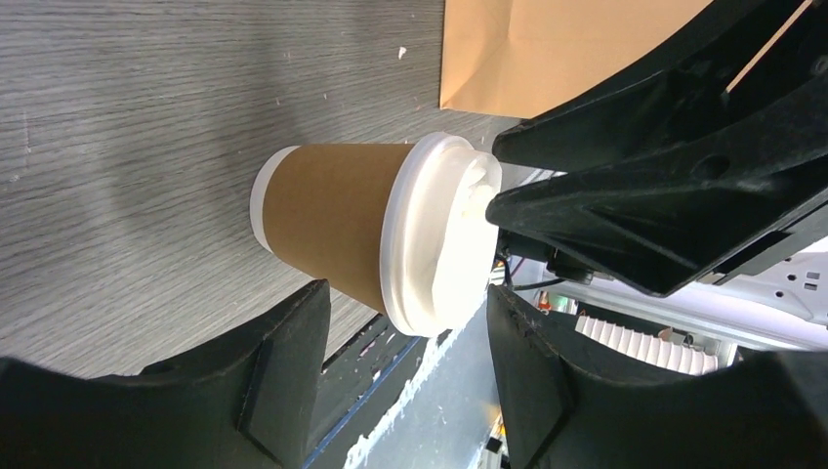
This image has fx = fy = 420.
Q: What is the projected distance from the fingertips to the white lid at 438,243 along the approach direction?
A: 15 mm
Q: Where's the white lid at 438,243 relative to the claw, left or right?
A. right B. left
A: A
